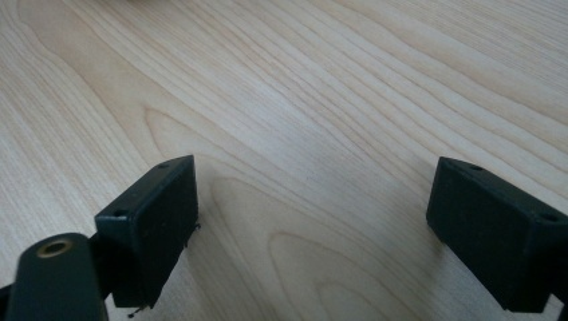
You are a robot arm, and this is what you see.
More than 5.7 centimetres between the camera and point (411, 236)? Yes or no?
Yes

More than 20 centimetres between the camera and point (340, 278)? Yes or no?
No

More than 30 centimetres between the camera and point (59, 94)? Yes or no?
No

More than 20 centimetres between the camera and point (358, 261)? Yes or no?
No

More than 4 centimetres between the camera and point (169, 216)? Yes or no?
Yes

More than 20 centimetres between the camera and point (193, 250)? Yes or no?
No

